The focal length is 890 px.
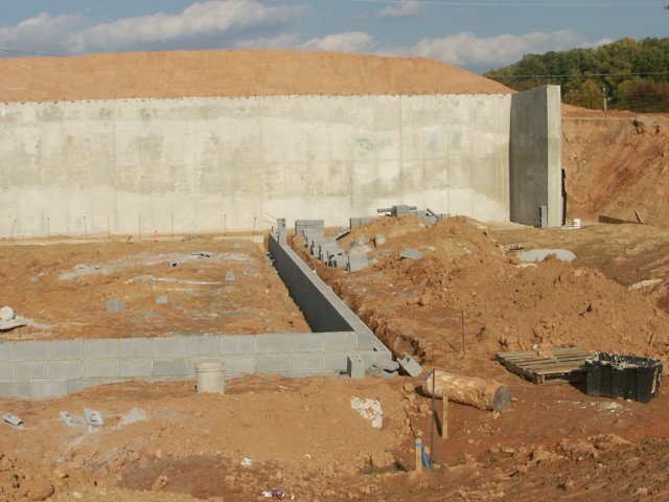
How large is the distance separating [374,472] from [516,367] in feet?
11.8

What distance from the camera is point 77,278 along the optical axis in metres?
22.2

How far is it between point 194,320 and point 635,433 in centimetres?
953

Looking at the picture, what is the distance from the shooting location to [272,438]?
9727mm

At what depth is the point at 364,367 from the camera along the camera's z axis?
39.5ft

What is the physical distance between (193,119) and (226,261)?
33.7 ft

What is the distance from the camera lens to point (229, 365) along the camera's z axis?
483 inches

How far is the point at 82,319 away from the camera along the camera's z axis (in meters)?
17.3

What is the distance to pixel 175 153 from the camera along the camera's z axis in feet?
110

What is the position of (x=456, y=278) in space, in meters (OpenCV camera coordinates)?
(2.46, 0.56, 17.95)

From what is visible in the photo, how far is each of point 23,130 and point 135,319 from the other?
18.7 m

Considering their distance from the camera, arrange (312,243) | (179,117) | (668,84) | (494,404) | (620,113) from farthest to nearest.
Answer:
(668,84) > (620,113) > (179,117) > (312,243) > (494,404)

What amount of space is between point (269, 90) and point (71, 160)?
13277 millimetres

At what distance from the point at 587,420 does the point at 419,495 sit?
8.55 ft

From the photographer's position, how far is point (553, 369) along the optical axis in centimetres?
1179

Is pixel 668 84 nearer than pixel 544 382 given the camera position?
No

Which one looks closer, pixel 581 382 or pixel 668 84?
pixel 581 382

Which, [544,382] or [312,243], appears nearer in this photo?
[544,382]

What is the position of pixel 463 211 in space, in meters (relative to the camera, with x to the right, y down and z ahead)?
(5.02, -1.52, 34.53)

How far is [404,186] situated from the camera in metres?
34.4

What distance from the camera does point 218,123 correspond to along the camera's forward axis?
33.7 m

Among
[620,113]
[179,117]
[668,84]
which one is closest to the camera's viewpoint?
[179,117]

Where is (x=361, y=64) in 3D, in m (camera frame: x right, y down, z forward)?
(1.47, -10.28, 48.97)
